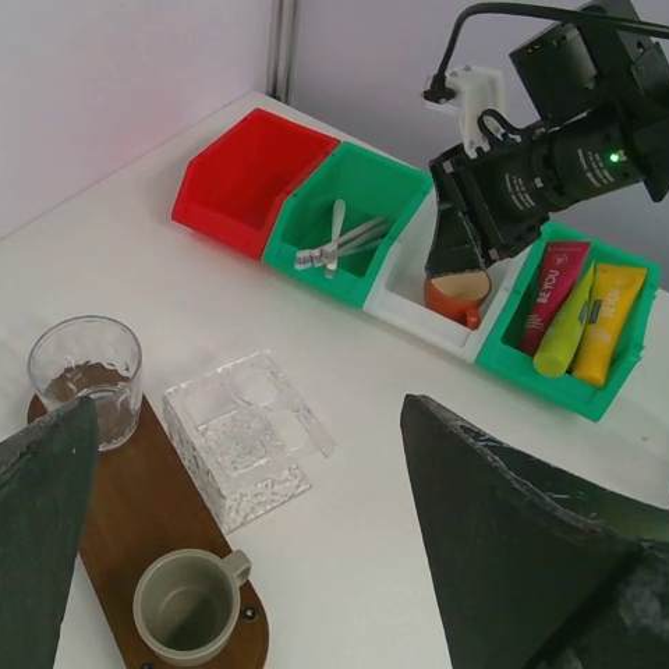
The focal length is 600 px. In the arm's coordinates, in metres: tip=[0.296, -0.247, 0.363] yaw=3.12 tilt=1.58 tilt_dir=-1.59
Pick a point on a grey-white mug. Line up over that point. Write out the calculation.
Grey-white mug: pixel (190, 584)
Going straight down, the gripper lands: below the image
Offset right in the image ≈ -0.033 m
Offset up in the image ≈ 0.053 m
Image right, in the arm's axes = (cos(yaw), sin(yaw)) = (cos(3.12), sin(3.12)) = (-1.000, 0.022)
Image up, in the arm's axes = (-sin(yaw), cos(yaw)) = (-0.022, -1.000)
Move = offset right × image right + offset up × image up = -0.033 × (-1.000, 0.022) + 0.053 × (-0.022, -1.000) = (0.032, -0.054) m
Goal = tip + move = (0.296, -0.247) + (0.032, -0.054) = (0.328, -0.301) m
Length of the move = √(0.032² + (-0.054)²) = 0.063 m
Lined up already (within 0.02 m)? 0.063 ≥ 0.02, so no
